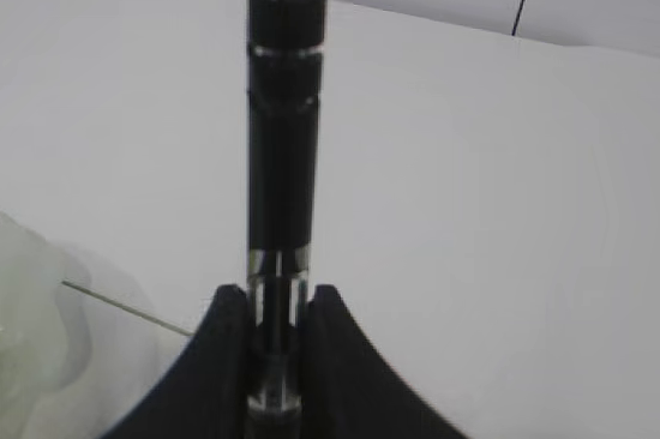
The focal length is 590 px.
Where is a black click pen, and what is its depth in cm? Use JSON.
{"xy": [288, 8], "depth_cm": 8.2}
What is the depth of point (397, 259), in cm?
43.7
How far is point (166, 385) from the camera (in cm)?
8.1
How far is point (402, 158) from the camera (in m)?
0.536
